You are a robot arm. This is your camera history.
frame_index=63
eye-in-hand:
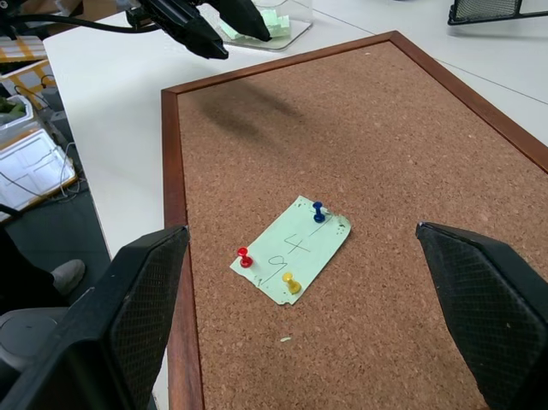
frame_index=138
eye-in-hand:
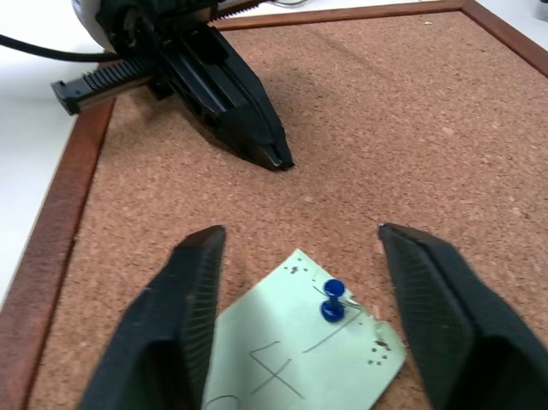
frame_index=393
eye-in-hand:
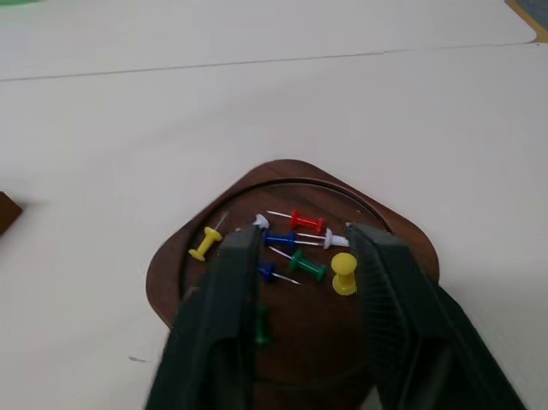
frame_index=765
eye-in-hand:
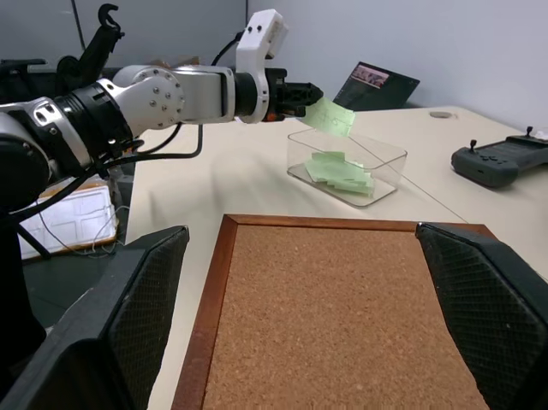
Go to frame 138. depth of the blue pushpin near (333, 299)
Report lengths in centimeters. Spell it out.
eleven centimetres
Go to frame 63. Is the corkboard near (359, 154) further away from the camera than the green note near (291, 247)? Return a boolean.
true
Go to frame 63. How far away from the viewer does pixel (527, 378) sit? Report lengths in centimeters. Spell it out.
six centimetres
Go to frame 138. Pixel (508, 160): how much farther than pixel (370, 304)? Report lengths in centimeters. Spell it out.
four centimetres
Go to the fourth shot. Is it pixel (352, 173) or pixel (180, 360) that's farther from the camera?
pixel (352, 173)
